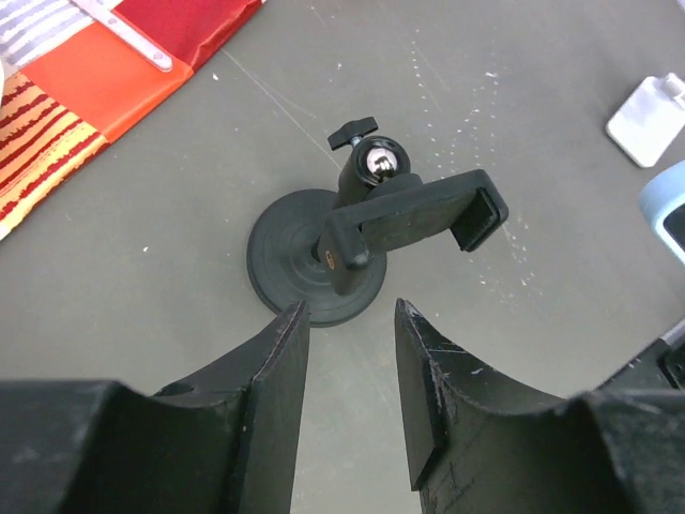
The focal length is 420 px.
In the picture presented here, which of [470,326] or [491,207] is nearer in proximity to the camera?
[491,207]

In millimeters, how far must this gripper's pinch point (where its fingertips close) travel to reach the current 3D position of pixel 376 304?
198

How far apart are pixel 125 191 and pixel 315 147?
0.156 m

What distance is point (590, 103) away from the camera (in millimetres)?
454

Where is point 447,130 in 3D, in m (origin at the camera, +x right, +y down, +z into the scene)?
(0.096, -0.123, 0.401)

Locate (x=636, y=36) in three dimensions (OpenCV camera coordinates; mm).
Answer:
(346, -265, 497)

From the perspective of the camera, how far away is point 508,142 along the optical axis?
41.5 centimetres

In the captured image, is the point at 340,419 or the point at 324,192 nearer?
the point at 340,419

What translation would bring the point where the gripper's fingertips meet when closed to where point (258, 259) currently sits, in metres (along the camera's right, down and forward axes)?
(-0.070, -0.018, 0.174)

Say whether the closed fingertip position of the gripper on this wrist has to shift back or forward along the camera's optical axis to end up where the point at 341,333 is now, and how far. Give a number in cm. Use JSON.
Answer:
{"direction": "forward", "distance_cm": 18.4}

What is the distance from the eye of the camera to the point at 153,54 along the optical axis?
1.111 ft

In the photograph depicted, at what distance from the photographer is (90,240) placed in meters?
0.305

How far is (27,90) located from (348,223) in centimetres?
31.5

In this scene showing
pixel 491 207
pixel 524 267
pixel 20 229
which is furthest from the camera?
pixel 524 267

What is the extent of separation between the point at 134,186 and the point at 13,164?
8.0cm

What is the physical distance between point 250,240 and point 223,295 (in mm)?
47

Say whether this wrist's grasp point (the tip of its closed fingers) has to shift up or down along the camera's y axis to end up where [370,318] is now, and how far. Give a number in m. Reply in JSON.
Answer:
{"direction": "down", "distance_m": 0.030}

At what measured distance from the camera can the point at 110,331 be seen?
11.61 inches

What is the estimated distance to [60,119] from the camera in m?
0.311

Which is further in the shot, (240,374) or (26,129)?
(26,129)

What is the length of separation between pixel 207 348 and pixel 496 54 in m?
0.406

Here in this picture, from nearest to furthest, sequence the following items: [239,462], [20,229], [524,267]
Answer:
[239,462]
[20,229]
[524,267]

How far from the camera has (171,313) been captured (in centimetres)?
30.7

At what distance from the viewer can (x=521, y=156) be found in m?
0.415

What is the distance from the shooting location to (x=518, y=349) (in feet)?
1.200

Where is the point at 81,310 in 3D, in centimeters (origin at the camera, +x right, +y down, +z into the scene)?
(-18.9, 3.7, 29.4)

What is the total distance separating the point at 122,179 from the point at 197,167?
0.056m
